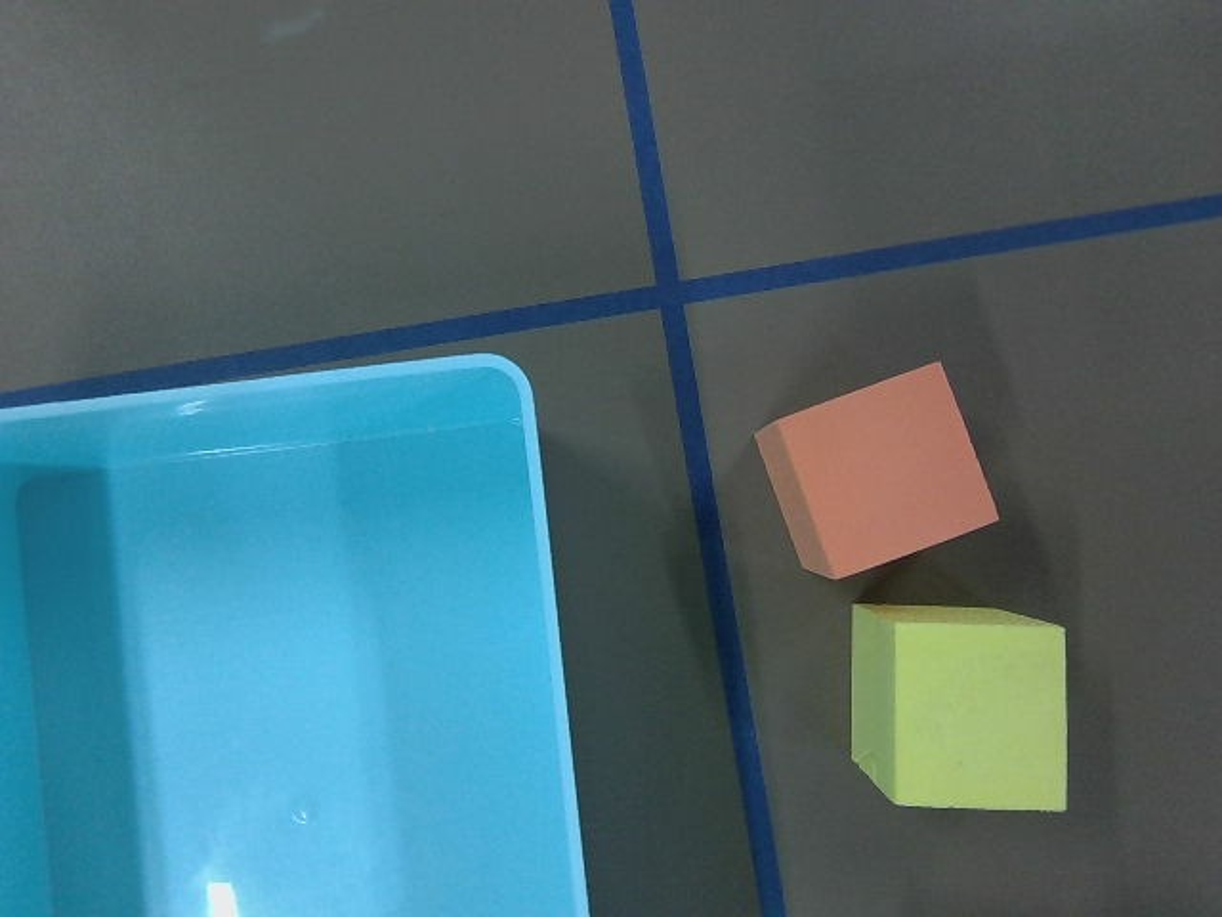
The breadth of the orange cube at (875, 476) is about 3.0 inches.
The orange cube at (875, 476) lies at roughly 12.5 inches from the camera.
